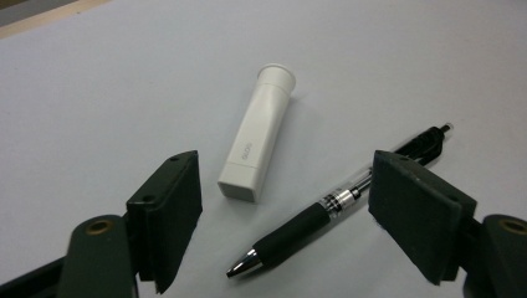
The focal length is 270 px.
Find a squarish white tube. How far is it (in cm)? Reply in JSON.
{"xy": [256, 143], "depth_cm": 14.5}
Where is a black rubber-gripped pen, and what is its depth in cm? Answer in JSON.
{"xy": [336, 201], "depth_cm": 13.4}
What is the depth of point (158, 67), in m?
0.227
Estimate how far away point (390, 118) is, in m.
0.174
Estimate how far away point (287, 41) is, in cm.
23.5
